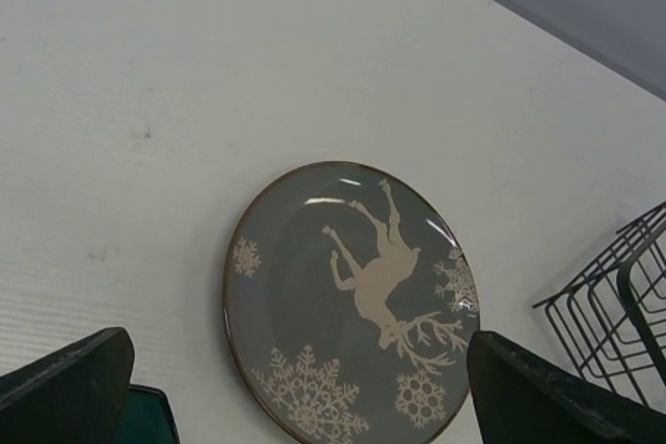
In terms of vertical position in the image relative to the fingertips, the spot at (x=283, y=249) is further up.
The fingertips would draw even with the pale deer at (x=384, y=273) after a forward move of 7.7 in.
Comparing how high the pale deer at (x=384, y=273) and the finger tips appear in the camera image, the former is higher.
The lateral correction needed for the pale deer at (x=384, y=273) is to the right.
